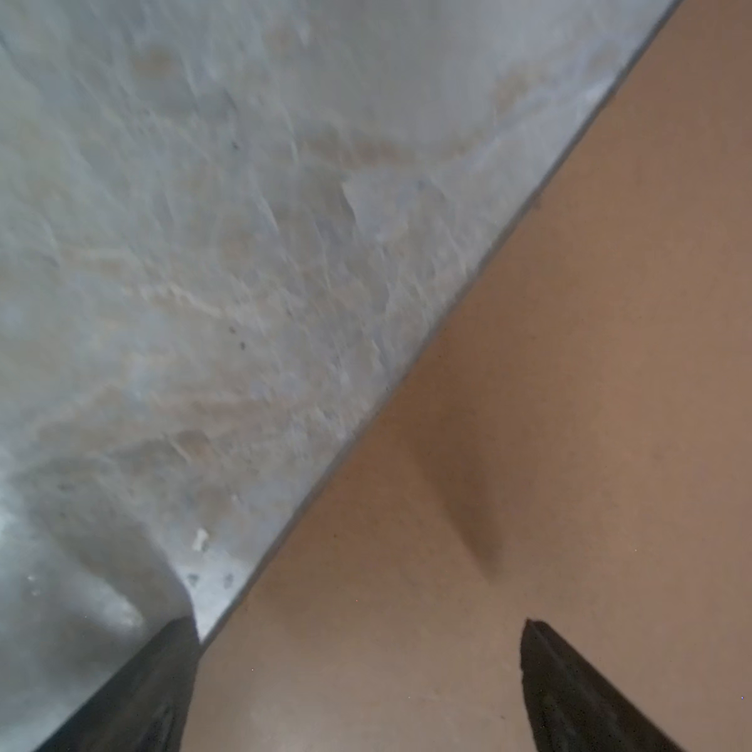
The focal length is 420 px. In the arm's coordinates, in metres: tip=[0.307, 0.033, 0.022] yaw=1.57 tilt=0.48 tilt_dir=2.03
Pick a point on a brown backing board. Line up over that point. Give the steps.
Brown backing board: pixel (667, 455)
Spot straight below the gripper: (338, 600)
Error right in the picture ≈ 0.106 m
Error up in the picture ≈ 0.022 m
Picture right, in the arm's axes = (cos(yaw), sin(yaw)) = (cos(1.57), sin(1.57)) = (0.001, 1.000)
Picture up, in the arm's axes = (-sin(yaw), cos(yaw)) = (-1.000, 0.001)
Move = error right × picture right + error up × picture up = 0.106 × (0.001, 1.000) + 0.022 × (-1.000, 0.001) = (-0.022, 0.106) m
New position = tip + move = (0.307, 0.033) + (-0.022, 0.106) = (0.285, 0.139) m
Distance to move = √((-0.022)² + 0.106²) = 0.108 m
Already lined up (within 0.02 m)? 0.108 ≥ 0.02, so no
